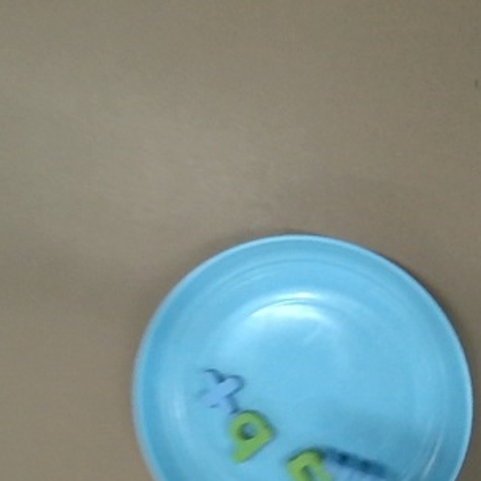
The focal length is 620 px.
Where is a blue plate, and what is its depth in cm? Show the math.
Location: (302, 397)
Edges: (133, 401), (470, 401)
Size in pixels = 470 - 133 = 337 px
True size ≈ 19.9 cm
Depth = focal length · true size / size in pixels = 620 · 19.9 / 337 = 36.6 cm
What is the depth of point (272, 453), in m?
0.388
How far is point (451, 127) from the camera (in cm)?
35.2
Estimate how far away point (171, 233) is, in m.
0.389
